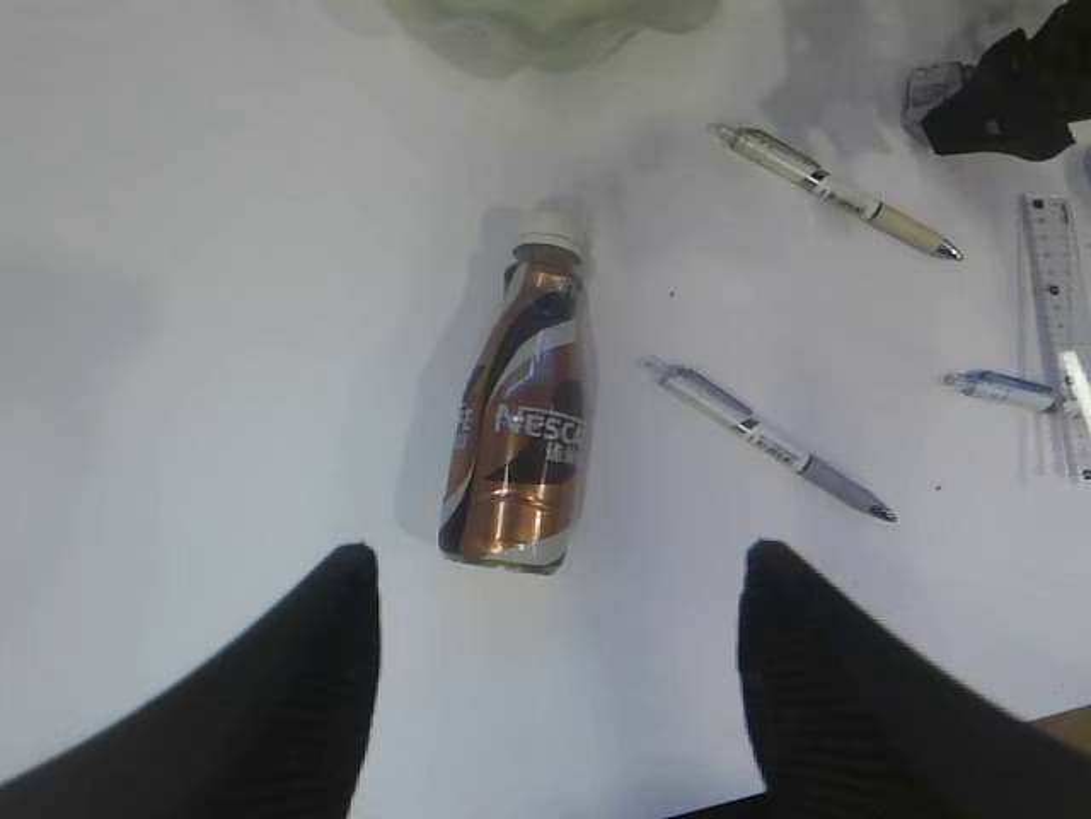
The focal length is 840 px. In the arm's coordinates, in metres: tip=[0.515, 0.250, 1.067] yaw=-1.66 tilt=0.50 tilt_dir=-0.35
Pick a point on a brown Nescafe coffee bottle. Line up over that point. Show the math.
Brown Nescafe coffee bottle: at (517, 461)
Going straight down, the gripper lands at: (476, 521)
Offset right in the image: about 0.017 m
Offset up in the image: about 0.026 m
Image right, in the arm's axes = (cos(yaw), sin(yaw)) = (cos(-1.66), sin(-1.66)) = (-0.089, -0.996)
Image up, in the arm's axes = (-sin(yaw), cos(yaw)) = (0.996, -0.089)
Move = offset right * image right + offset up * image up = 0.017 * (-0.089, -0.996) + 0.026 * (0.996, -0.089) = (0.024, -0.019) m
Goal = tip + move = (0.515, 0.250) + (0.024, -0.019) = (0.539, 0.231) m
Distance to move = sqrt(0.024^2 + (-0.019)^2) = 0.031 m
Lined up to begin with (within 0.02 m)? 0.031 >= 0.02, so no
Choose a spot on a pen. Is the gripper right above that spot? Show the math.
Pen: at (759, 145)
Going straight down, the gripper lands at: (476, 521)
Offset right in the image: about 0.146 m
Offset up in the image: about 0.192 m
Image right, in the arm's axes = (cos(yaw), sin(yaw)) = (cos(-1.66), sin(-1.66)) = (-0.089, -0.996)
Image up, in the arm's axes = (-sin(yaw), cos(yaw)) = (0.996, -0.089)
Move = offset right * image right + offset up * image up = 0.146 * (-0.089, -0.996) + 0.192 * (0.996, -0.089) = (0.178, -0.163) m
Goal = tip + move = (0.515, 0.250) + (0.178, -0.163) = (0.693, 0.087) m
Distance to move = sqrt(0.178^2 + (-0.163)^2) = 0.241 m
Lined up (within 0.02 m)? 0.241 >= 0.02, so no
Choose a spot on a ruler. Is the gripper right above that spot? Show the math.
Ruler: at (1059, 289)
Going straight down, the gripper lands at: (476, 521)
Offset right in the image: about 0.314 m
Offset up in the image: about 0.123 m
Image right, in the arm's axes = (cos(yaw), sin(yaw)) = (cos(-1.66), sin(-1.66)) = (-0.089, -0.996)
Image up, in the arm's axes = (-sin(yaw), cos(yaw)) = (0.996, -0.089)
Move = offset right * image right + offset up * image up = 0.314 * (-0.089, -0.996) + 0.123 * (0.996, -0.089) = (0.095, -0.324) m
Goal = tip + move = (0.515, 0.250) + (0.095, -0.324) = (0.610, -0.074) m
Distance to move = sqrt(0.095^2 + (-0.324)^2) = 0.338 m
Lined up (within 0.02 m)? 0.338 >= 0.02, so no
